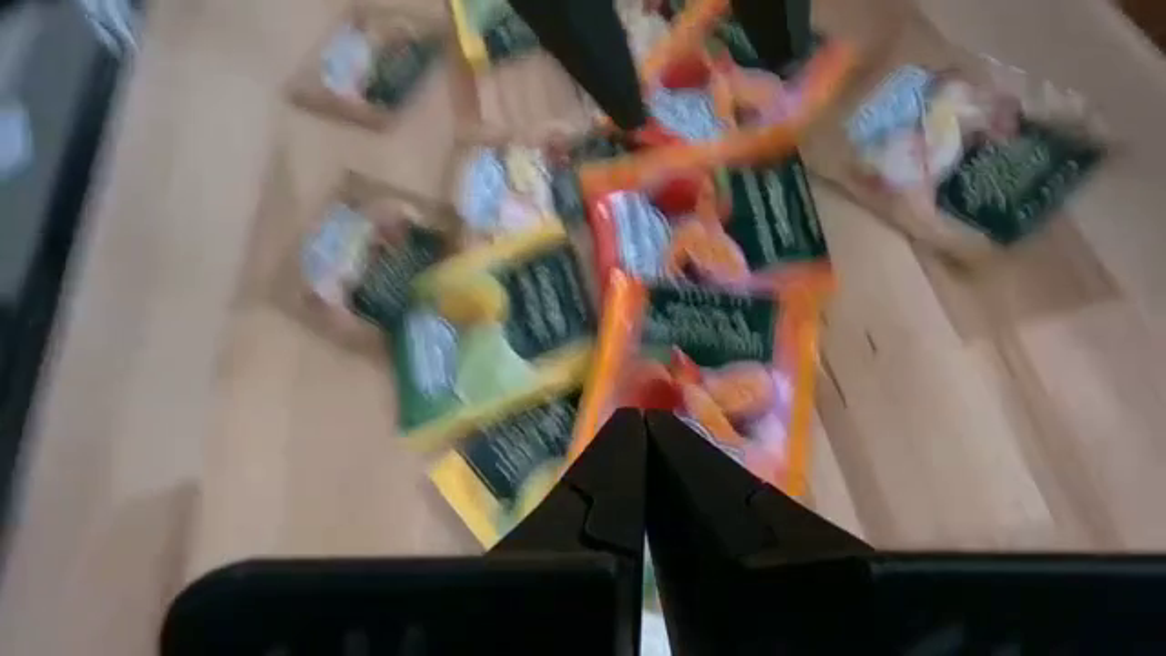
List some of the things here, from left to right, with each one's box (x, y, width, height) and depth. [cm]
brown snack packet: [279, 173, 180, 171]; 23.4 cm
brown snack packet: [290, 7, 158, 122]; 29.0 cm
yellow snack packet: [388, 230, 210, 218]; 20.5 cm
yellow snack packet: [430, 375, 153, 173]; 18.3 cm
brown snack packet: [445, 122, 127, 124]; 23.4 cm
orange snack packet: [568, 270, 250, 227]; 17.7 cm
orange snack packet: [587, 155, 247, 138]; 19.5 cm
brown snack packet: [802, 9, 302, 253]; 18.5 cm

